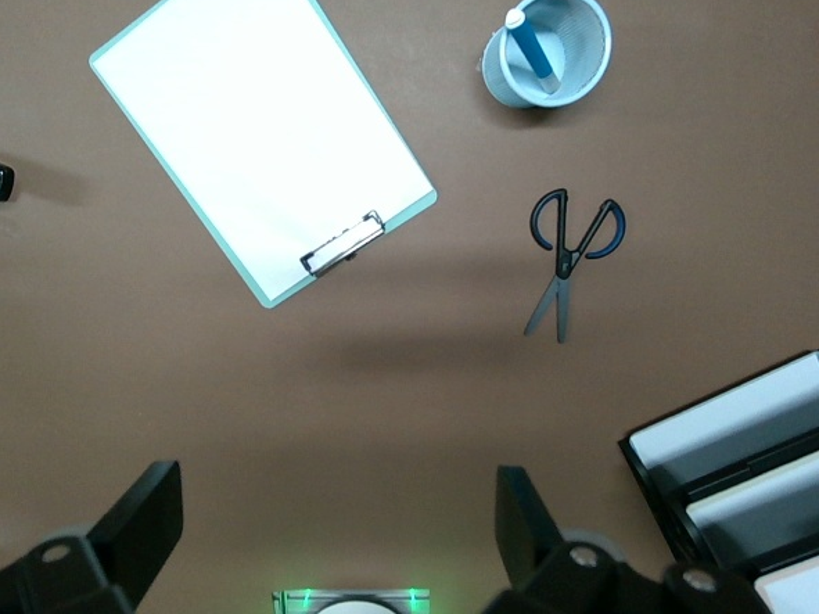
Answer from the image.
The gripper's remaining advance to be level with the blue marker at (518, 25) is 27.2 cm.
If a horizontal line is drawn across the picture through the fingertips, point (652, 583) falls below it.
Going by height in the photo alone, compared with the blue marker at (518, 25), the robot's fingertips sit lower.
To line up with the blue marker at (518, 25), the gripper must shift right.
